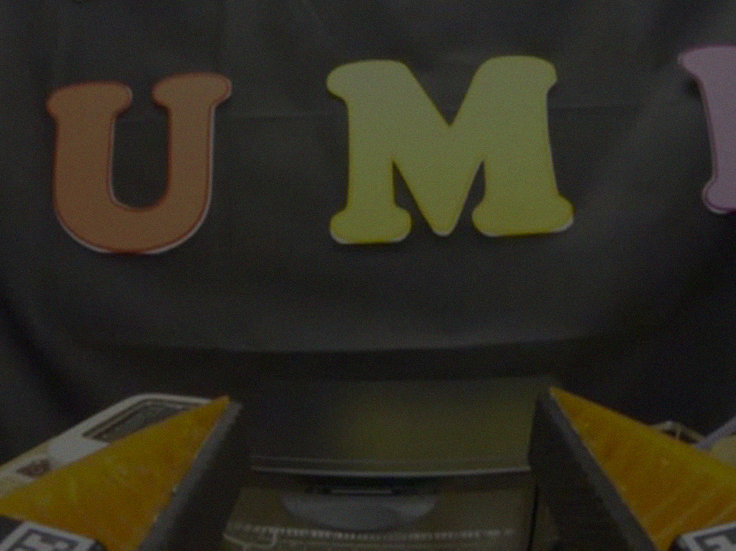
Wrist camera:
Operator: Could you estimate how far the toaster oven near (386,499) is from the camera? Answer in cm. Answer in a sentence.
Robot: The image puts the toaster oven near (386,499) at a depth of 40.5 centimetres.
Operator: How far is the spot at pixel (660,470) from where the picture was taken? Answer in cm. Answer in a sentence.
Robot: Seen from the camera, the spot at pixel (660,470) lies at a depth of 10.5 centimetres.
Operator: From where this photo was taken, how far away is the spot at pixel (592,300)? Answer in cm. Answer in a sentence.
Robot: From where the picture was taken, the spot at pixel (592,300) is about 78.4 centimetres away.
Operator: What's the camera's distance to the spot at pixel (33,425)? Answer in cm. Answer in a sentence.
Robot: The spot at pixel (33,425) appears at a camera distance of 88.9 centimetres.
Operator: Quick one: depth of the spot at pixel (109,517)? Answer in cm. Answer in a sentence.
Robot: The spot at pixel (109,517) appears at a camera distance of 9.5 centimetres.
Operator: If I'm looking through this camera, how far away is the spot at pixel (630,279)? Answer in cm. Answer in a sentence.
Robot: The image puts the spot at pixel (630,279) at a depth of 77.9 centimetres.
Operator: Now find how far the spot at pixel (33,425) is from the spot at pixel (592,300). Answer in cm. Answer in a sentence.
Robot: The spot at pixel (33,425) lies at a distance from the spot at pixel (592,300) of about 93.5 centimetres.
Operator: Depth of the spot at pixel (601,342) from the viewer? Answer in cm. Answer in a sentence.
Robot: The distance between the lens and the spot at pixel (601,342) is 78.4 centimetres.
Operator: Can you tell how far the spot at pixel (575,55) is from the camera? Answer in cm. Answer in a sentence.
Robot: From the lens, the spot at pixel (575,55) is about 81.9 centimetres away.
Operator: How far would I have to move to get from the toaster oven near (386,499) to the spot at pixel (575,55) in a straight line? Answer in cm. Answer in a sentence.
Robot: In the real scene, the toaster oven near (386,499) and the spot at pixel (575,55) are separated by 77.5 centimetres, point to point.
